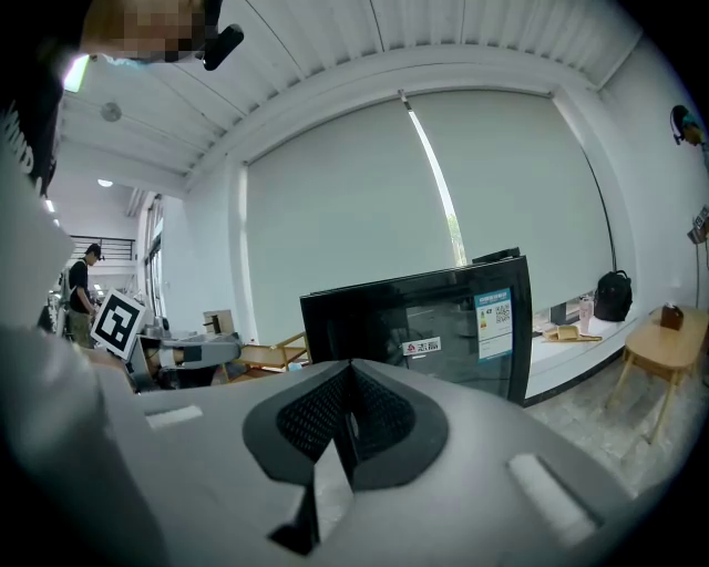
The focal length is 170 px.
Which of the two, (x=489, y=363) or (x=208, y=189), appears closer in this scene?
(x=489, y=363)

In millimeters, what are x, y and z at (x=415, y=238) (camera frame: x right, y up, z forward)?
(419, 273, 1060)

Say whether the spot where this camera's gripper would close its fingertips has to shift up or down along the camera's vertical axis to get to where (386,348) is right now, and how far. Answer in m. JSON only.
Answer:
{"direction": "down", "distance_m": 0.057}

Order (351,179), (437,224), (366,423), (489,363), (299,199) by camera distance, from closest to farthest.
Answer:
(366,423)
(489,363)
(437,224)
(351,179)
(299,199)

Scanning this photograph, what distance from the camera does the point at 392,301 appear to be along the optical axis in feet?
0.818

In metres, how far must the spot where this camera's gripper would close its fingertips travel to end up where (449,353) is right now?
0.217

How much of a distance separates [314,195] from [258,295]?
103.8 centimetres

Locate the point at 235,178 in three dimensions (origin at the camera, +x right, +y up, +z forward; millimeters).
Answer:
(-1286, 1104, 1450)

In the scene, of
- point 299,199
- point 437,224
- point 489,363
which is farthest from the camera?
point 299,199

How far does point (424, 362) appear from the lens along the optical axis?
0.243 m

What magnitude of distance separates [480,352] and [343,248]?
42.39 inches

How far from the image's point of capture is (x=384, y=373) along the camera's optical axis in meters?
0.082

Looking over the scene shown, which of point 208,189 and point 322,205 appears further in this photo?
point 208,189

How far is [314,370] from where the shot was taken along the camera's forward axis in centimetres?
8.7

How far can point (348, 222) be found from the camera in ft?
3.909

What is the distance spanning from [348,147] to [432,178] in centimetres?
73.3

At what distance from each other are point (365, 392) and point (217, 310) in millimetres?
1975

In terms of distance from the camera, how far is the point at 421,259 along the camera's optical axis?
1.054 meters

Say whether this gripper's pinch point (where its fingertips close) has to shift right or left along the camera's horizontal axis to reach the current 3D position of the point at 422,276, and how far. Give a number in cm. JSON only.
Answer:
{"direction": "right", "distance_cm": 11.1}

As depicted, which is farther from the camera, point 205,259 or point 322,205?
point 205,259

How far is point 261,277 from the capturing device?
1.453m

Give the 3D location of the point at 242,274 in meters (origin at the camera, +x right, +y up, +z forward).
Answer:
(-1.078, 0.053, 1.459)

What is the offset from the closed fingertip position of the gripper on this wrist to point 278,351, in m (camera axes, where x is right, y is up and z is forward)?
(-0.502, -0.442, 0.937)

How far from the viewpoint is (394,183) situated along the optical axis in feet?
3.560

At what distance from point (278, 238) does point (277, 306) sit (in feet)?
1.959

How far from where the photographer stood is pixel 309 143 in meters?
1.297

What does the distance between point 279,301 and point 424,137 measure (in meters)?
1.796
